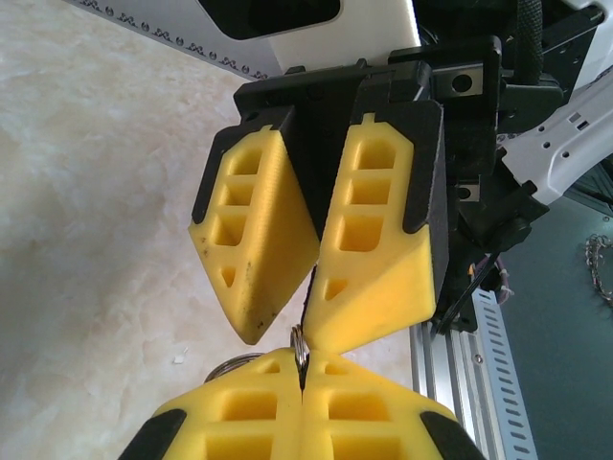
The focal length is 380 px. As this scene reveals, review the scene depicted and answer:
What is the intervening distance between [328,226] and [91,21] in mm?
599

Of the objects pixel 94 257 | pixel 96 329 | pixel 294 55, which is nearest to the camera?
pixel 294 55

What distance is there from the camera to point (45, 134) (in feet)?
1.245

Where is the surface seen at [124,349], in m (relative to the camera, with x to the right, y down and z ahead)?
(-0.134, 0.089, 0.286)

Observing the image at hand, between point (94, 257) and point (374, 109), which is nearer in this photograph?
point (374, 109)

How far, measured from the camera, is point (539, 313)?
489 millimetres

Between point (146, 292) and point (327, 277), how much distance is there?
0.268 m

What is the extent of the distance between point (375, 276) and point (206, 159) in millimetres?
388

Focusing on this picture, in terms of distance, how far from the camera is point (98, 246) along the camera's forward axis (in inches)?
12.90

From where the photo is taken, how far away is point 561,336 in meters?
0.478

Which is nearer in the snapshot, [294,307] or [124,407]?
[124,407]

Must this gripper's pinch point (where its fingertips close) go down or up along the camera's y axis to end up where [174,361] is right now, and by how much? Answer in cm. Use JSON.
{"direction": "down", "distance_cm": 6.6}

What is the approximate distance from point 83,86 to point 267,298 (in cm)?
45.3

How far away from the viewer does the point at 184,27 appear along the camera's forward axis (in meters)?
0.622

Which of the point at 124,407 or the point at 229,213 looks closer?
the point at 229,213

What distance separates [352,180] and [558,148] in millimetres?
331

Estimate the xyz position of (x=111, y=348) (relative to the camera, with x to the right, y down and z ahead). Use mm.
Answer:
(-143, 87, 283)

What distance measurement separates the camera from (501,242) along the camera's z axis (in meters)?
0.383

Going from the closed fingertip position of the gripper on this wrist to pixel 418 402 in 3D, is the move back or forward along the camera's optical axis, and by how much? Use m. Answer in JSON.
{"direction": "back", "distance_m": 0.027}

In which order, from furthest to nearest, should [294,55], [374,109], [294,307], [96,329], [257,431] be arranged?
[294,307] > [96,329] > [294,55] > [374,109] > [257,431]

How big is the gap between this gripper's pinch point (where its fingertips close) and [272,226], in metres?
0.043

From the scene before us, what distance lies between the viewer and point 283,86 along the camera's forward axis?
13.1cm

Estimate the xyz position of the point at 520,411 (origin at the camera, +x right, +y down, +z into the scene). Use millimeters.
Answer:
(227, 184, 383)

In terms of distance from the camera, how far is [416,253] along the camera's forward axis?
0.087 meters

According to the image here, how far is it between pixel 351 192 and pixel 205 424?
0.212 ft

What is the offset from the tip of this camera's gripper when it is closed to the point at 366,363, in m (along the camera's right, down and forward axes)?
(0.061, 0.088, 0.259)

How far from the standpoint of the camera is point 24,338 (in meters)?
0.266
